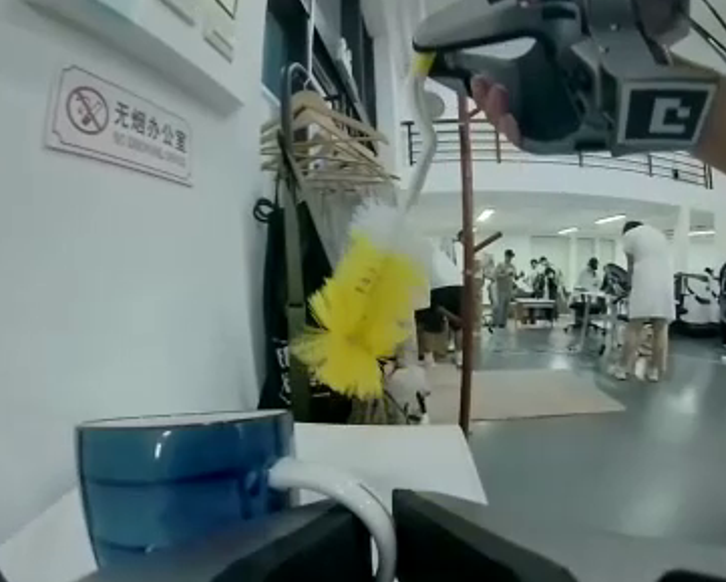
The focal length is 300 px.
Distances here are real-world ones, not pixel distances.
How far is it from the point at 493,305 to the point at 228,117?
370.6cm

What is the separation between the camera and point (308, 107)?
0.77 meters

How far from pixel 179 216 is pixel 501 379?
2514 millimetres

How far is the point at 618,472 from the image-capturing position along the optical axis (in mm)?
1023

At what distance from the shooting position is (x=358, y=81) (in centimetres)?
337.2

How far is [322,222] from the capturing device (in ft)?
2.08

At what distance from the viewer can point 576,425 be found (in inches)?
58.77

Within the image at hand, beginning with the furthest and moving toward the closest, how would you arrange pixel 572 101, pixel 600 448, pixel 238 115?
pixel 600 448, pixel 238 115, pixel 572 101

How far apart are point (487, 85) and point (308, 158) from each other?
791mm

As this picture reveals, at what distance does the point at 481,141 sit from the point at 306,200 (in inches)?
205.83

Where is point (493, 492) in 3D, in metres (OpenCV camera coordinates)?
(0.576, 0.869, 1.076)

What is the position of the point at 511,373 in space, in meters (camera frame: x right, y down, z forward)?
(1.319, 0.706, 2.429)

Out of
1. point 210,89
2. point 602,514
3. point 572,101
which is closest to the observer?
point 572,101

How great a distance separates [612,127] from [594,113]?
0.044 ft

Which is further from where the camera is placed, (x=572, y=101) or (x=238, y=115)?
(x=238, y=115)

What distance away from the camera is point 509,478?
1.15 meters

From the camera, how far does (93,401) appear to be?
0.27 m

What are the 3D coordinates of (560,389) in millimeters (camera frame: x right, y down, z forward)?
(1547, 735, 2018)

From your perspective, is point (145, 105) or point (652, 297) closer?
point (145, 105)

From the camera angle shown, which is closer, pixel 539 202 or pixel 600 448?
pixel 600 448

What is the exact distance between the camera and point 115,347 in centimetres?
31.2

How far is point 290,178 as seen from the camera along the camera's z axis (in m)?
0.64

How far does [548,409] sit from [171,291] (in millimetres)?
2169
